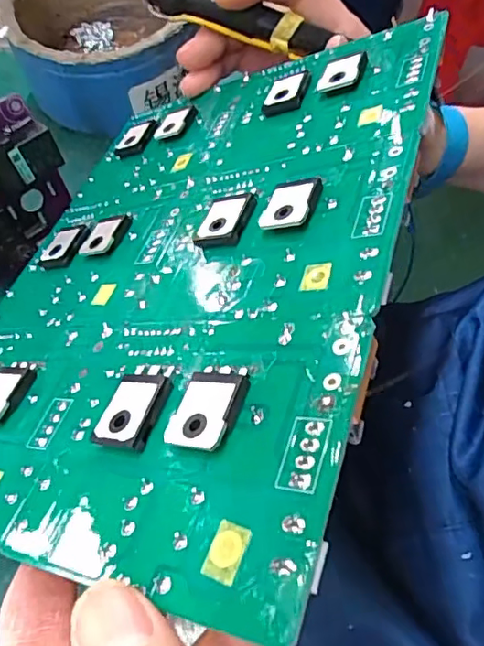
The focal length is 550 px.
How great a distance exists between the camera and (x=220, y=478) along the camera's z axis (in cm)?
12.3

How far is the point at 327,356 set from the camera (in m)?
0.13

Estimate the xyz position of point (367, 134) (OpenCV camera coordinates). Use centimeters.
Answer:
(4.1, -6.2, 18.0)

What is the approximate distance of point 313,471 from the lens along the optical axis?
0.11 meters

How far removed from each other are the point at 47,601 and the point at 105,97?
0.937 feet

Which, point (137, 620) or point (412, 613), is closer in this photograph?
point (137, 620)

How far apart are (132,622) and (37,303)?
141 mm

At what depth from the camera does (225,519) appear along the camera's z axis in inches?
4.53

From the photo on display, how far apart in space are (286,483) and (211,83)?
216 mm

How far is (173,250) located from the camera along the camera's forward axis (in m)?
0.19

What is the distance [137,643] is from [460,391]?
0.26m

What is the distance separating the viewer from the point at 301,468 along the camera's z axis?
11.5 cm

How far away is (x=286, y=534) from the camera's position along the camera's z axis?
10.7cm

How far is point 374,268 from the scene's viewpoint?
141 millimetres

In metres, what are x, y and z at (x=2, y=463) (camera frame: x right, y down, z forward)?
(-0.069, 0.041, 0.161)

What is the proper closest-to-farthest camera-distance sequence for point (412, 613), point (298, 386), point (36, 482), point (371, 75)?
point (298, 386), point (36, 482), point (371, 75), point (412, 613)

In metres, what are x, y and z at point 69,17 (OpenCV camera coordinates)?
(-0.124, -0.219, 0.390)

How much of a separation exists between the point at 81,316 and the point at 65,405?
4.0 cm

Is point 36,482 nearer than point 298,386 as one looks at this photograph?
No

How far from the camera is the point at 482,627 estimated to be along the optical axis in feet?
0.94

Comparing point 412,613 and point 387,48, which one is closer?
point 387,48

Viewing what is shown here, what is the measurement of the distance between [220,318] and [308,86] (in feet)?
0.37

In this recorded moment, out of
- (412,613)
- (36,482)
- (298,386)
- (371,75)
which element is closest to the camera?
(298,386)
